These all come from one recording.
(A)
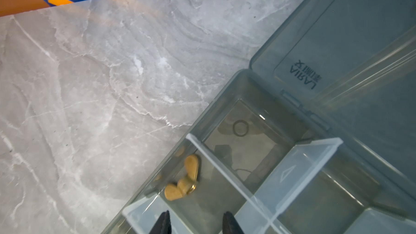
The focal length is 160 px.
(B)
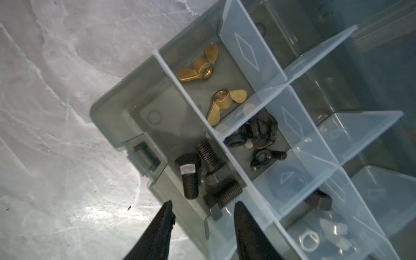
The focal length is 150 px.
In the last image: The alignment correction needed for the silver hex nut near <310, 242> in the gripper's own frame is 12 centimeters to the right and 9 centimeters down.
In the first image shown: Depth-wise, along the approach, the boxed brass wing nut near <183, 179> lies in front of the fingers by 5 centimeters.
